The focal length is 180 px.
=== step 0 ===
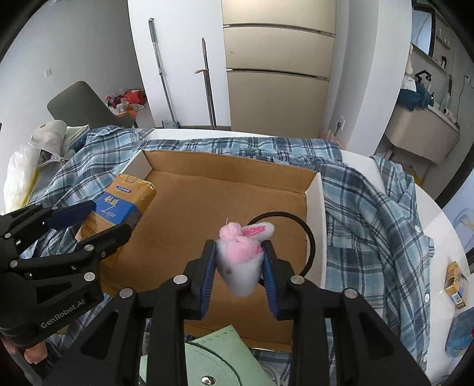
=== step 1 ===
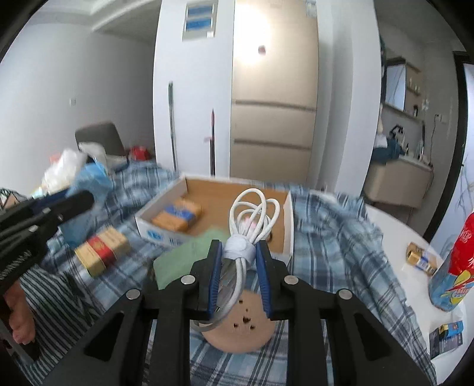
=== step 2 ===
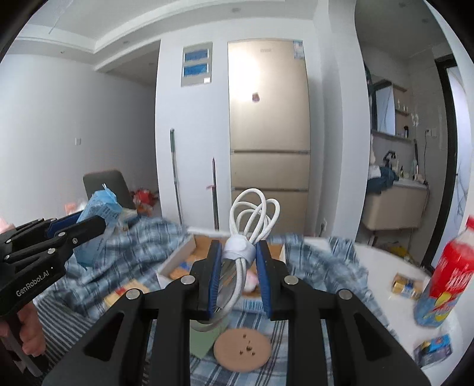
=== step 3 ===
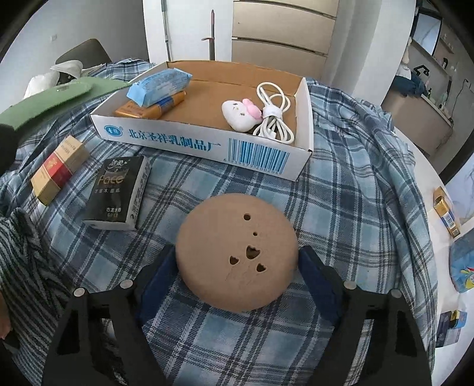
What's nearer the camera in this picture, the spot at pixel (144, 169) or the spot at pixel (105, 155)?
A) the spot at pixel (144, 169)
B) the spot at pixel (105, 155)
A) the spot at pixel (144, 169)

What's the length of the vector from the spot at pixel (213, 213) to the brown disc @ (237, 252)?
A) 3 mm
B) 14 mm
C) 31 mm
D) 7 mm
C) 31 mm

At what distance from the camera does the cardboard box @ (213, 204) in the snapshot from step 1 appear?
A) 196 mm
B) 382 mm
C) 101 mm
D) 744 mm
B) 382 mm

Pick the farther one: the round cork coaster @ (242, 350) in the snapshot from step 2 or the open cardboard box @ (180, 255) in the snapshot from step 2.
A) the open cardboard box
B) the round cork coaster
A) the open cardboard box

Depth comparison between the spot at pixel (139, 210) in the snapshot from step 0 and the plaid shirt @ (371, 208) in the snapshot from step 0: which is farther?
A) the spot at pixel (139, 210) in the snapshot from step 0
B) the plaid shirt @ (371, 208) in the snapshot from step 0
B) the plaid shirt @ (371, 208) in the snapshot from step 0

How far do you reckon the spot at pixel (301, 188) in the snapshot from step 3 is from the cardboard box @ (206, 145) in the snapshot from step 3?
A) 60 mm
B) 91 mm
B) 91 mm

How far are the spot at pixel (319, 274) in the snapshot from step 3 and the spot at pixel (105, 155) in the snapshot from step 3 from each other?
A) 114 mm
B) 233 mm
B) 233 mm

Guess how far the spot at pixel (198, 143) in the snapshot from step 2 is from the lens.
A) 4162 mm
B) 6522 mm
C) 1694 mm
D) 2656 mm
C) 1694 mm

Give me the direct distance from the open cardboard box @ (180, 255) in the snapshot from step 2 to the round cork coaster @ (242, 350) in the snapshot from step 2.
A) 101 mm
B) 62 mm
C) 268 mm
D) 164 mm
C) 268 mm

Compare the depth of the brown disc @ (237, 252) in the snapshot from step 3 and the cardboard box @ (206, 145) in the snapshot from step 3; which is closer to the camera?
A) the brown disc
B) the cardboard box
A) the brown disc

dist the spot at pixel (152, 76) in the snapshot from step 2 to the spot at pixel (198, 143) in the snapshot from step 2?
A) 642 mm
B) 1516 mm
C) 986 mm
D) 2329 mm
D) 2329 mm

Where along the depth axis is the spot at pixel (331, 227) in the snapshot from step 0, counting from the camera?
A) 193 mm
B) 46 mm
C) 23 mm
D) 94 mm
A) 193 mm

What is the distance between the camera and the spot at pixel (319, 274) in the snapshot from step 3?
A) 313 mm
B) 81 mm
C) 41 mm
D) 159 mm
B) 81 mm

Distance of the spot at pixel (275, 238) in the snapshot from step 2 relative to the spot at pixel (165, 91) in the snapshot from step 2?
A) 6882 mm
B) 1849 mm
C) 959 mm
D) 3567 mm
B) 1849 mm

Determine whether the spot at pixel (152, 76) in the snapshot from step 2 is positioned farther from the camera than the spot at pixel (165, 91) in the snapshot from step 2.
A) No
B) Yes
B) Yes

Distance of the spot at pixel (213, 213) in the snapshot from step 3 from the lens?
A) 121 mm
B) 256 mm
A) 121 mm

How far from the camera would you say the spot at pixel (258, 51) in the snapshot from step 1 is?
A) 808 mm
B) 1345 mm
A) 808 mm

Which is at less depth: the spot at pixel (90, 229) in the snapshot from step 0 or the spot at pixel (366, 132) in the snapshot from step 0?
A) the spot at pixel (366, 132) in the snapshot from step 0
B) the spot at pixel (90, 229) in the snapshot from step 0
B) the spot at pixel (90, 229) in the snapshot from step 0

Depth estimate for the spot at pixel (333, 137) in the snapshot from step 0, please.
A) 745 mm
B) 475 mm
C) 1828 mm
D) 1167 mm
D) 1167 mm

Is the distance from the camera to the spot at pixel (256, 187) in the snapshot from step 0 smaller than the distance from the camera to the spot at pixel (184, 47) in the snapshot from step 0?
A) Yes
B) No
A) Yes

